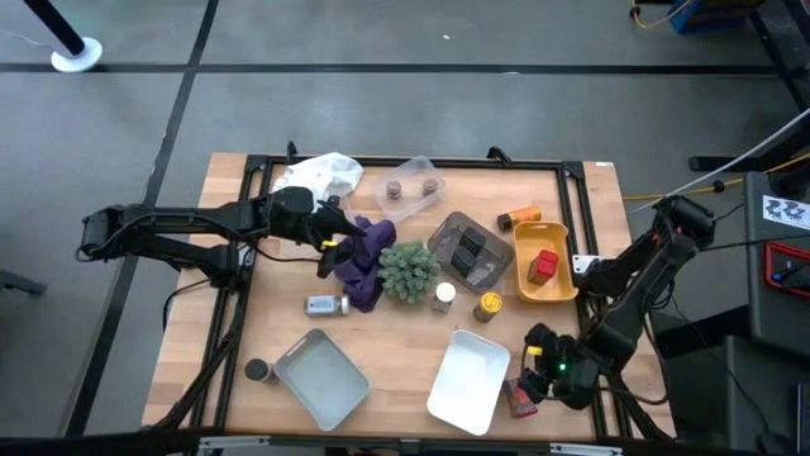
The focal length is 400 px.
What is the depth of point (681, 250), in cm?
64.7
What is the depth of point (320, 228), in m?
0.790
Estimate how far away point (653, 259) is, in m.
0.660
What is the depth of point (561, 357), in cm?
75.9
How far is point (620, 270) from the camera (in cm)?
86.5
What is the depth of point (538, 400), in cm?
74.6
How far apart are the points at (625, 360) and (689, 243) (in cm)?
21.5
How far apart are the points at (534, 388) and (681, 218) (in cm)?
39.8
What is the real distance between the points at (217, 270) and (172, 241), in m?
0.112
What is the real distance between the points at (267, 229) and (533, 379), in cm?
57.4
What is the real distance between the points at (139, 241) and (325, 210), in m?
0.357
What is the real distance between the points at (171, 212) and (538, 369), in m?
0.808
